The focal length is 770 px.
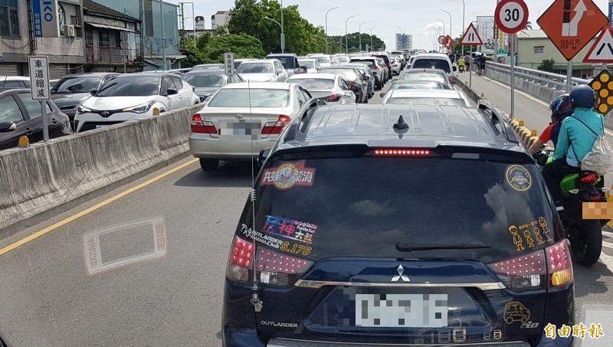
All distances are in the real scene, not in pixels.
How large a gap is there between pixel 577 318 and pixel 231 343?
3269 millimetres

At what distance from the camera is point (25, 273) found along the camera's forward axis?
7.40 m

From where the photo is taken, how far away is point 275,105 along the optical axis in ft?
43.1

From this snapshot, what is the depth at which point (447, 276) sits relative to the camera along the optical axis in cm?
347

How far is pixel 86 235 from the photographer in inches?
353

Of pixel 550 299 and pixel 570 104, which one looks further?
pixel 570 104

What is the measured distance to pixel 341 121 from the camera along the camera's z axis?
14.3 feet

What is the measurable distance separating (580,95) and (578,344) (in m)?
2.55

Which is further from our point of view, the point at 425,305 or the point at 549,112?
the point at 549,112

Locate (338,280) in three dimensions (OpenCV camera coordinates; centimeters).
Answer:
(15, 49, 352)

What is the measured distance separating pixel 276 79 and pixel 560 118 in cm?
2408

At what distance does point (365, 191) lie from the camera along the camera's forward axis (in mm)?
3660

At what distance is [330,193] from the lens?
3.69m

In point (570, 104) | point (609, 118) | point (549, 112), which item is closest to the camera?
point (570, 104)

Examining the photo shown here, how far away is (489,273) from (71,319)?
3.70 m

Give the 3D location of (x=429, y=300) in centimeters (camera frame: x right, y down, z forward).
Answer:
(56, 57, 347)

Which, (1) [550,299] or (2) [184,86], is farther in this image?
(2) [184,86]

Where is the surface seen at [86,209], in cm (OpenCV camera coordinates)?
(-304, 50, 1059)

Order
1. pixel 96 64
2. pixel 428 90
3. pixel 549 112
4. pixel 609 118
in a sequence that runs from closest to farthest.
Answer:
pixel 428 90 → pixel 609 118 → pixel 549 112 → pixel 96 64

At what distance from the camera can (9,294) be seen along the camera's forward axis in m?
6.72

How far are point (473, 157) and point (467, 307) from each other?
732 mm

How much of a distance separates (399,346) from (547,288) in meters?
0.75

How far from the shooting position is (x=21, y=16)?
41625 millimetres
